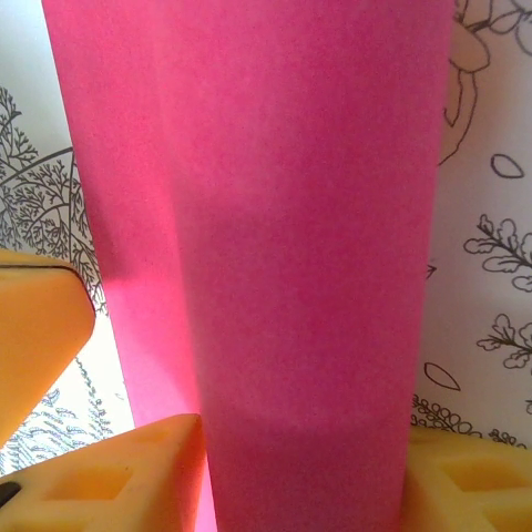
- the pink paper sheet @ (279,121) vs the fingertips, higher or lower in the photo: higher
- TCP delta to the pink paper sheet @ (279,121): left 0.00 m / up 0.07 m / back 0.02 m
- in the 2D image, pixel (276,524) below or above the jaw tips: below
